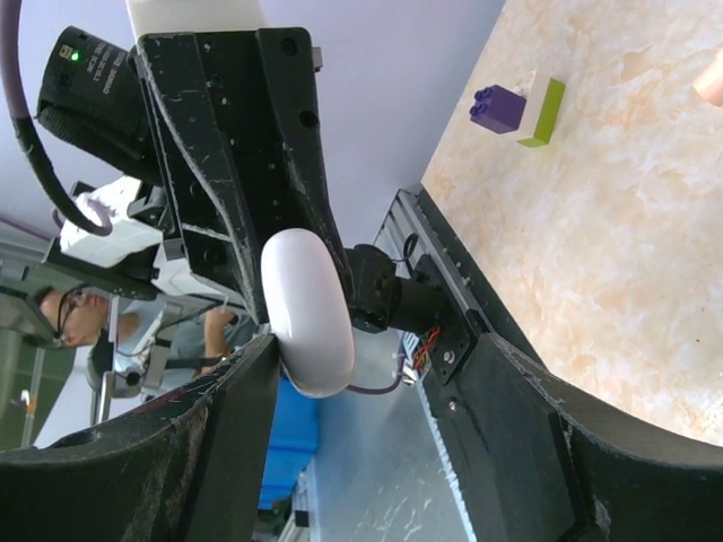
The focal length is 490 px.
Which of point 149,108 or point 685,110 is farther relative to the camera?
point 685,110

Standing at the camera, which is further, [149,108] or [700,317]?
[700,317]

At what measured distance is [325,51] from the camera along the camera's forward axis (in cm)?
72.2

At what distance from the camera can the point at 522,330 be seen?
449 mm

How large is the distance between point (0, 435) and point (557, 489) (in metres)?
4.74

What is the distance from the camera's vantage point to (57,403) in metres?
3.56

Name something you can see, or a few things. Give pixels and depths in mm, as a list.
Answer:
- purple-and-green block (513, 107): 469 mm

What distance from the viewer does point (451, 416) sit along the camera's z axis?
51.0 centimetres

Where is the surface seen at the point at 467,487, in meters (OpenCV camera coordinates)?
(0.101, 0.206, 0.456)

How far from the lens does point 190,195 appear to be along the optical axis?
0.22 metres

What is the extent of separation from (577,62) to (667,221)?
225 mm

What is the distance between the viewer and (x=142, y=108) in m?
0.27

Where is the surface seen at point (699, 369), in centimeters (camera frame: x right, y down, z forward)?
(20.7, 6.0, 28.2)

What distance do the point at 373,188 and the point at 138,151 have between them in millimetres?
586

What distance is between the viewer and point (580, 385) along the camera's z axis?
367 mm

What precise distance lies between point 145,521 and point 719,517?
6.8cm

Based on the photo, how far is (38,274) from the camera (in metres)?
0.80

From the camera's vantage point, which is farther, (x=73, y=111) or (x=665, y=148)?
(x=665, y=148)
